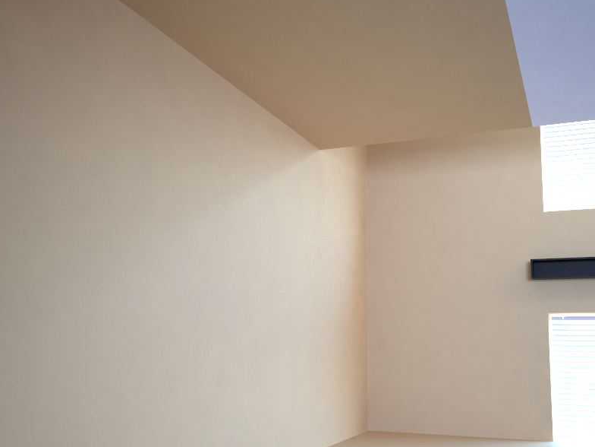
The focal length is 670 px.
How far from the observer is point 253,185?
5.52 m

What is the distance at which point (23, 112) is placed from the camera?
3238mm

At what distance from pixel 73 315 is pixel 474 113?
3.90 meters

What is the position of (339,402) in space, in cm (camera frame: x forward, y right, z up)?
(713, 45, -191)

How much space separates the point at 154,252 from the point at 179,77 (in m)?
1.22

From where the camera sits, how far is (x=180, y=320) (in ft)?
14.3

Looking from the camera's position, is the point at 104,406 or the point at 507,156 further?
the point at 507,156

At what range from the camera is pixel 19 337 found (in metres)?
3.11

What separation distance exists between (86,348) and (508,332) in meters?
5.40

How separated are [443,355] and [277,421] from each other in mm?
2875

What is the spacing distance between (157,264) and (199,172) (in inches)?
33.0

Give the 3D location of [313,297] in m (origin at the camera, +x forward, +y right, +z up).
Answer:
(6.61, 0.16, -0.73)

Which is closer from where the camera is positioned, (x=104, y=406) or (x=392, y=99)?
(x=104, y=406)

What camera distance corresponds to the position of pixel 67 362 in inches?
133

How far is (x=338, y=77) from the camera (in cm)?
511

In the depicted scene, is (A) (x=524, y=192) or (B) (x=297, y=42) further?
(A) (x=524, y=192)

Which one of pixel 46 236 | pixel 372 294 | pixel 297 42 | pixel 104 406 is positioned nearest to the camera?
pixel 46 236

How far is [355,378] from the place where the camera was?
25.2ft

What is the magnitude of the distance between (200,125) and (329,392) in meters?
3.36

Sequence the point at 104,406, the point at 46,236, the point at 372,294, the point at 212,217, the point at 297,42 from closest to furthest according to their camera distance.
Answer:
the point at 46,236
the point at 104,406
the point at 297,42
the point at 212,217
the point at 372,294

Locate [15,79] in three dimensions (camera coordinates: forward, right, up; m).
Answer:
(3.21, -1.33, 0.68)

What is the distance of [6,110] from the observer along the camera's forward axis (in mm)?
3139

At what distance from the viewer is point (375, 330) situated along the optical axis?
819 centimetres
